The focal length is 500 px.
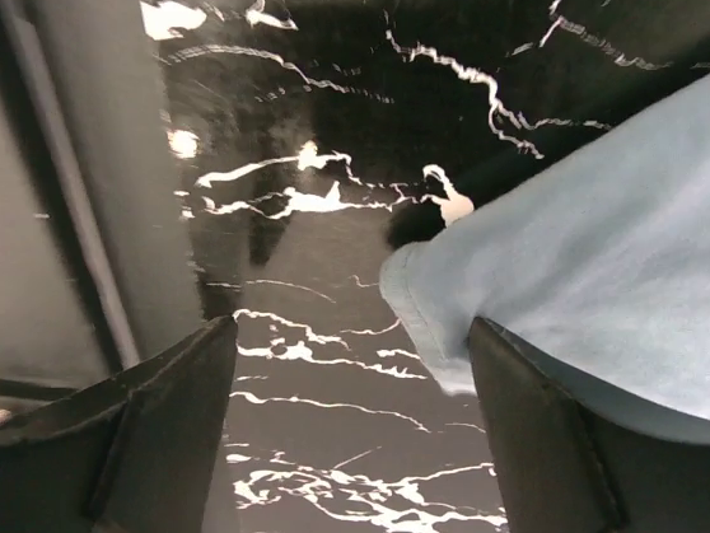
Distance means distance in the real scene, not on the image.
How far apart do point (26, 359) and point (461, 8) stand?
0.200 metres

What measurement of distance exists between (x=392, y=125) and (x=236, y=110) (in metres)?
0.040

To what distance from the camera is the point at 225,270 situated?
0.161 meters

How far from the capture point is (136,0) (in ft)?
0.366

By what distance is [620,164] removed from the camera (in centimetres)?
11.7

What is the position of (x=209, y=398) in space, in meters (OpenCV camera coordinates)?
(-0.036, 0.032, 0.122)

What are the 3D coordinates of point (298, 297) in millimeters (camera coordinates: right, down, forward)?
(-19, 10, 166)

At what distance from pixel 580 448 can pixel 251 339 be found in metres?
0.127

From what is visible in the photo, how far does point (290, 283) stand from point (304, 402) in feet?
0.211

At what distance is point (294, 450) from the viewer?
226 millimetres

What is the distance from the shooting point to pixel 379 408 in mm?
201

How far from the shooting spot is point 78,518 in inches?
2.60

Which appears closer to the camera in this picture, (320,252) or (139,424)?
(139,424)

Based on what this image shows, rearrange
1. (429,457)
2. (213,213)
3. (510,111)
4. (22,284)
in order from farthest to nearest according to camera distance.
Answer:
(429,457)
(22,284)
(213,213)
(510,111)

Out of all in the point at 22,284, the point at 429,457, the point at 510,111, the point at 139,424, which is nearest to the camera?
the point at 139,424

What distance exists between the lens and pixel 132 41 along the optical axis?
0.385 ft

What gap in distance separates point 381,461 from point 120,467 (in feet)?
0.546

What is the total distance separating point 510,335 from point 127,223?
116 millimetres

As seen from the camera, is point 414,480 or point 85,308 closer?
point 85,308

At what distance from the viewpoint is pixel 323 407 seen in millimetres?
204

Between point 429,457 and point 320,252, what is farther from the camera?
point 429,457

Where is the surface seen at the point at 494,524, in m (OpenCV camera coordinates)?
(0.072, 0.134, 0.257)

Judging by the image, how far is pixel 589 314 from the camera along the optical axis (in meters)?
0.145
